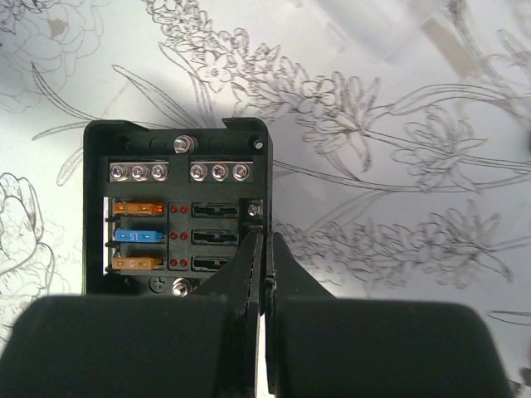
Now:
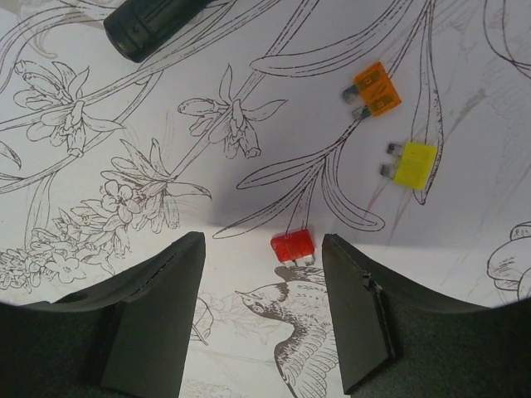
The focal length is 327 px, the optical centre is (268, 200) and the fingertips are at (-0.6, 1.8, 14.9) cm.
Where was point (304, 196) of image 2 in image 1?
out of view
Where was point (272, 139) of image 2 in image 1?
out of view
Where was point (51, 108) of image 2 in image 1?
[430, 147]
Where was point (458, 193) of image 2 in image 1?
out of view
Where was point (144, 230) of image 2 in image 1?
[430, 276]
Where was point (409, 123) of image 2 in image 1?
out of view
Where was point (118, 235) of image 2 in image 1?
[403, 267]
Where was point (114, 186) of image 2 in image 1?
[433, 228]
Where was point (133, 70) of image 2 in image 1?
[521, 161]
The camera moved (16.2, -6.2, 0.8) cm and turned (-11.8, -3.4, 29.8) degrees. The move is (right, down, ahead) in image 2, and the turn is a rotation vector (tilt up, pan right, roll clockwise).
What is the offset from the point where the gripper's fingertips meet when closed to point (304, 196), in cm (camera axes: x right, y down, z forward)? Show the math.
In image 1: out of view, so can't triangulate
Estimated depth ≈ 15.0 cm
Right of the camera = (x − centre x) × depth / focal length = (304 − 268) × 15.0 / 327 = 1.7 cm
Down from the camera = (y − centre y) × depth / focal length = (196 − 200) × 15.0 / 327 = -0.2 cm
From the fingertips = (right, down, depth) − fingertips = (1.7, -0.2, 15.0) − (-0.6, 1.8, 14.9) = (2.3, -2.0, 0.1) cm
Between the fingers? no
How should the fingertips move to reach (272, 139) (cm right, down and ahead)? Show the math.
In image 1: out of view, so can't triangulate
Estimated depth ≈ 14.3 cm
Right of the camera = (x − centre x) × depth / focal length = (272 − 268) × 14.3 / 327 = 0.2 cm
Down from the camera = (y − centre y) × depth / focal length = (139 − 200) × 14.3 / 327 = -2.7 cm
From the fingertips = (right, down, depth) − fingertips = (0.2, -2.7, 14.3) − (-0.6, 1.8, 14.9) = (0.8, -4.5, -0.6) cm
Between the fingers? no
